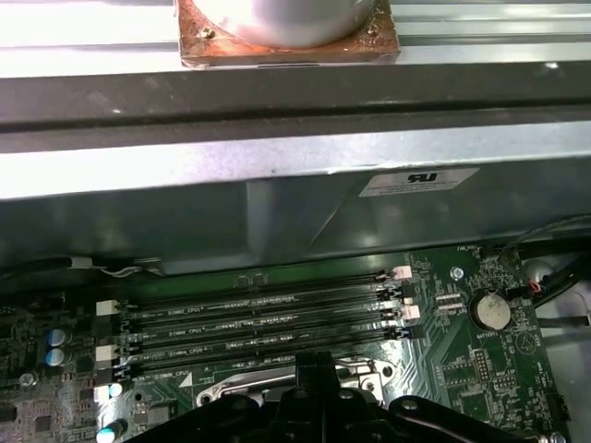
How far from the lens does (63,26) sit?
0.812 ft

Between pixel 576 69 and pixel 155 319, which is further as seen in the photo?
pixel 155 319

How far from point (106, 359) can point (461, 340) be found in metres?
0.182

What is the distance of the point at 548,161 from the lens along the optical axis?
0.211 feet

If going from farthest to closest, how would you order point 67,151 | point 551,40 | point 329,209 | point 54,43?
point 551,40 > point 54,43 > point 329,209 > point 67,151

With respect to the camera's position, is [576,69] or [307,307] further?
[307,307]

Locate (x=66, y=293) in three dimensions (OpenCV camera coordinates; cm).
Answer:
(-11.6, 3.5, 18.5)

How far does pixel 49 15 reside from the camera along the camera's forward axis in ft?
0.815

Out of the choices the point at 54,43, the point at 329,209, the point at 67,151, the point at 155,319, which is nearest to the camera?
the point at 67,151

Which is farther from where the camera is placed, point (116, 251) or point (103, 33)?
point (103, 33)

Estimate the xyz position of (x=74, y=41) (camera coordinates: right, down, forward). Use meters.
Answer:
(-0.149, -0.124, 0.245)

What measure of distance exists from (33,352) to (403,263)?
196mm

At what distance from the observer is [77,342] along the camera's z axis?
18.0 centimetres

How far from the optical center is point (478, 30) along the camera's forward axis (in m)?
0.289

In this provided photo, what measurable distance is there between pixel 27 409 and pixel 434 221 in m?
0.204

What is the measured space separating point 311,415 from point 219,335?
103 mm

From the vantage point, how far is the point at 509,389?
0.199 m

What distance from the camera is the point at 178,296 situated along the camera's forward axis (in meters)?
0.191

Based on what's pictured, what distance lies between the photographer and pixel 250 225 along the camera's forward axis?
127mm

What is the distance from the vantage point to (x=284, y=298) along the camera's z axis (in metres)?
0.196

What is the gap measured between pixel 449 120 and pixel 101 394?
191 mm

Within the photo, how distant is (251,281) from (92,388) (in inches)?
3.62

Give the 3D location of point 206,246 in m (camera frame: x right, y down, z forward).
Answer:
(-0.036, 0.009, 0.152)
